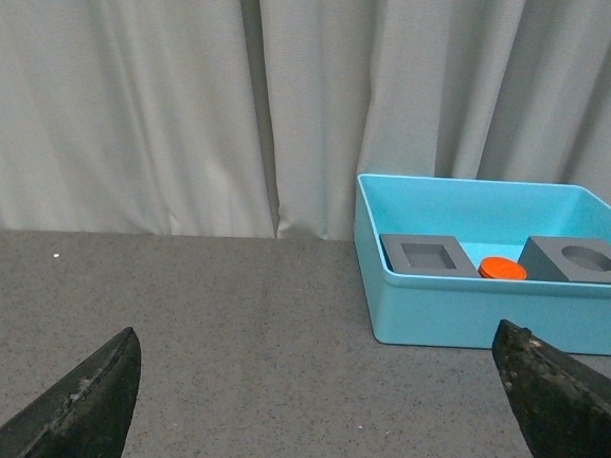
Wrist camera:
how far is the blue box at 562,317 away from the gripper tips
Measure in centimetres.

approximately 43.7 cm

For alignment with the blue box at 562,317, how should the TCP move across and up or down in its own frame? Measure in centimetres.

right by 28.8 cm, down by 19.8 cm

